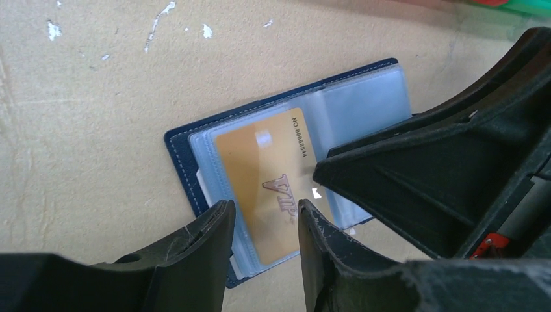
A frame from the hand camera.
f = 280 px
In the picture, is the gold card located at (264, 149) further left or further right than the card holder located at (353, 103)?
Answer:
Left.
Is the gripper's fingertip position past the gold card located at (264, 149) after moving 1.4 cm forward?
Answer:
No.
